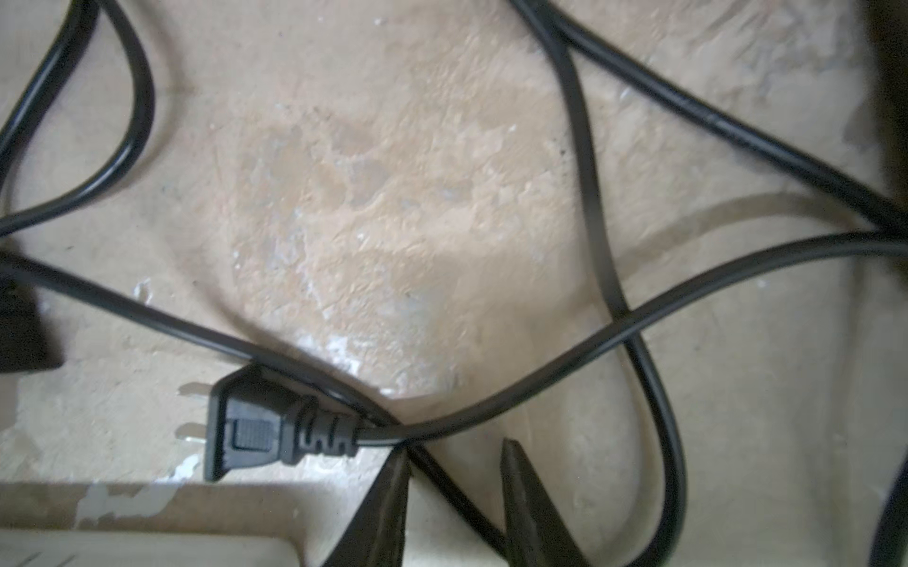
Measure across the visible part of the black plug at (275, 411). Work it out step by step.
Real span ≈ 2.7 cm
Endpoints: (268, 370), (285, 463)
Span in pixels = sqrt((285 - 268)^2 + (463 - 370)^2) = 95 px
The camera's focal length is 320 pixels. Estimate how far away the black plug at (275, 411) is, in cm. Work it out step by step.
Depth = focal length * real span / span in pixels = 320 * 2.7 / 95 = 9.1 cm
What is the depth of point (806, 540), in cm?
9.1
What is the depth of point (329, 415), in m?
0.10
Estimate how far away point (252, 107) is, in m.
0.10
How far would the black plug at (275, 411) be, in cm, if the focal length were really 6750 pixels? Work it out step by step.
Depth = focal length * real span / span in pixels = 6750 * 2.7 / 95 = 191.8 cm
